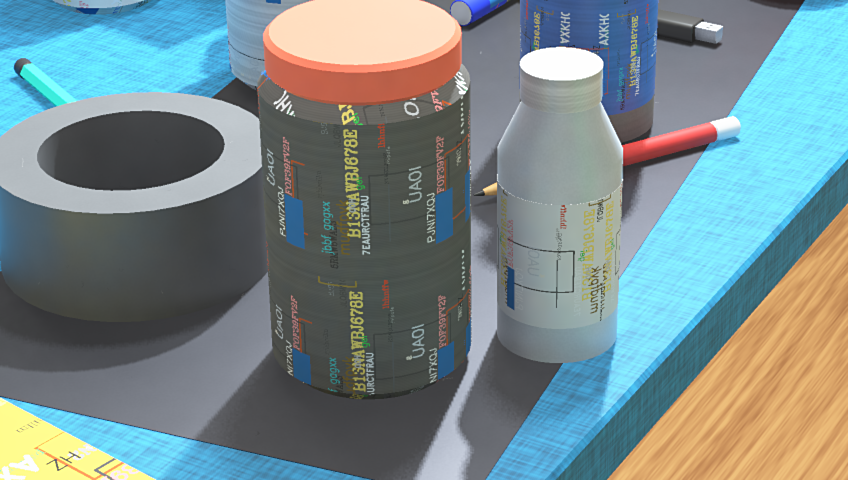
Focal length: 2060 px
What's the z-distance of the plug at (687, 28) from the camera? In cm, please. No need to be exact.
Approx. 105 centimetres.

What's the z-distance of the jar at (367, 195) from the camera? In cm, please. No need to be exact.
Approx. 71 centimetres.

What's the z-distance of the pencil at (41, 82) from the camera? In cm, please. No need to be exact.
Approx. 100 centimetres.

What's the z-distance of the bottle at (559, 213) from the camera? In cm, please. No need to be exact.
Approx. 75 centimetres.

